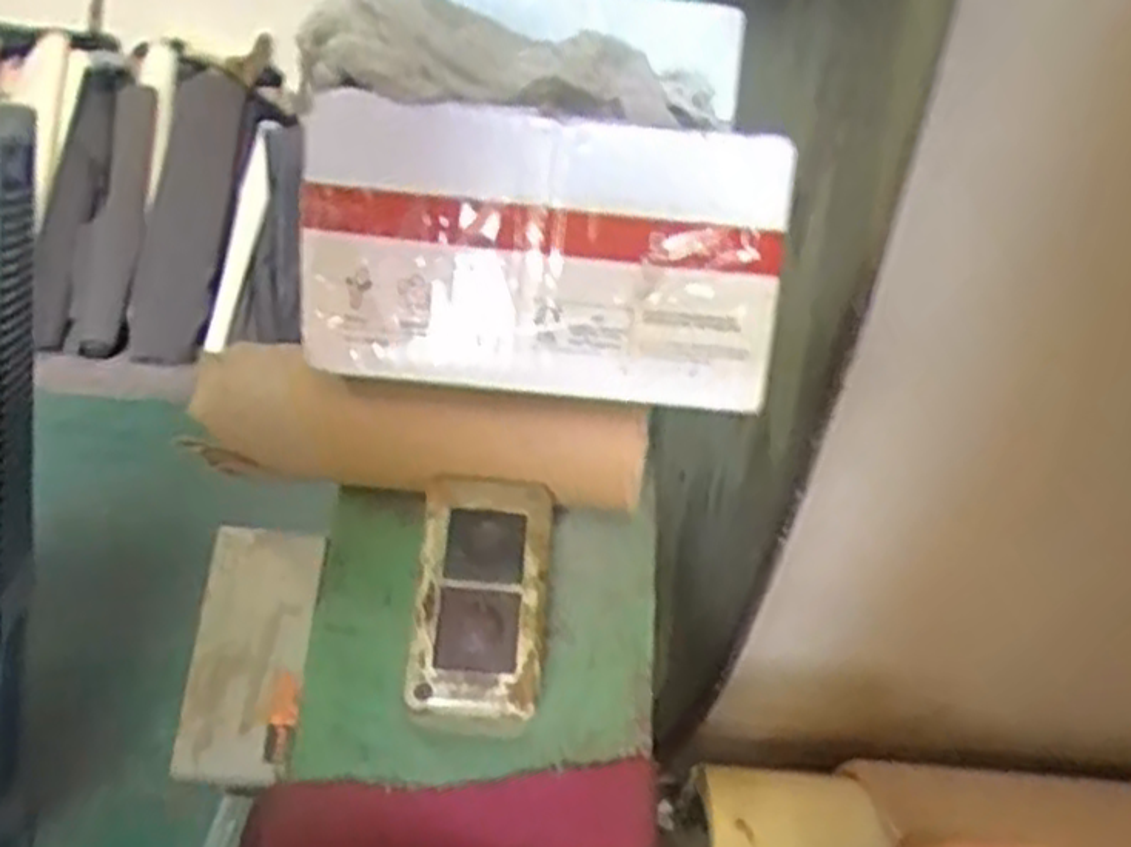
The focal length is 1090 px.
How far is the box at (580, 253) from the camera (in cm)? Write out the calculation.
Edges: (301, 225), (779, 278)
Actual size ≈ 14.8 cm
Size in the image = sqrt((779 - 301)^2 + (278 - 225)^2) = 481 px
Depth = focal length * actual size / size in the image = 1090 * 14.8 / 481 = 33.5 cm
